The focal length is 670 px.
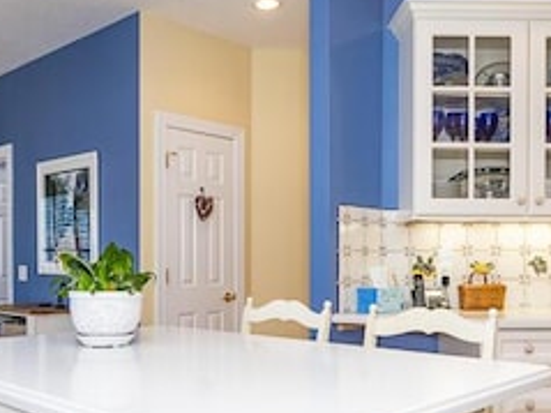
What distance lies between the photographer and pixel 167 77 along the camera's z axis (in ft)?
13.9

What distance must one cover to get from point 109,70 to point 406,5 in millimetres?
2011

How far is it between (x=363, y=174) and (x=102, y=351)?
6.05ft

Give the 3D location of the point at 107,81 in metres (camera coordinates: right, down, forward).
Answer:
(-1.07, -0.77, 4.33)

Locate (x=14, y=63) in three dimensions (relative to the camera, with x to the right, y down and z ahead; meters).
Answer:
(-1.98, -1.06, 5.15)

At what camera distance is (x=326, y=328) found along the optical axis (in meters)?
2.07

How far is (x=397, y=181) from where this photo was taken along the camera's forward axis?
10.7ft

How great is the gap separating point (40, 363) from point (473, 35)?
2.46 metres

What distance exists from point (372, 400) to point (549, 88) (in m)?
2.48

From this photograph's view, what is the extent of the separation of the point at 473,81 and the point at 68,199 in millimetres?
2770

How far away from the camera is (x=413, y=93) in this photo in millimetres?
3161

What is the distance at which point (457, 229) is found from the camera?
3343 mm

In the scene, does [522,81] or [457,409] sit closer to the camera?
[457,409]

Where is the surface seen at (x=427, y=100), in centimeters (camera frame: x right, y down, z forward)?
(69, -47, 312)

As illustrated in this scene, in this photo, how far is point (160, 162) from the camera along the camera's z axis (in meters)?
4.11

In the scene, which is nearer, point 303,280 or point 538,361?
point 538,361

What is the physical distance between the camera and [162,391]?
3.70 feet

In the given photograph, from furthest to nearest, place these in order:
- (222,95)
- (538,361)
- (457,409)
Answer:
(222,95) > (538,361) > (457,409)

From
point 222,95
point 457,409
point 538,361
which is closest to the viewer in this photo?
point 457,409

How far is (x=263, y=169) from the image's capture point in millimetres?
4725

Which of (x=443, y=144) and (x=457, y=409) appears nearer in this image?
(x=457, y=409)

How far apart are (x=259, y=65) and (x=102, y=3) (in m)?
1.23

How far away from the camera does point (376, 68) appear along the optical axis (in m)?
3.34
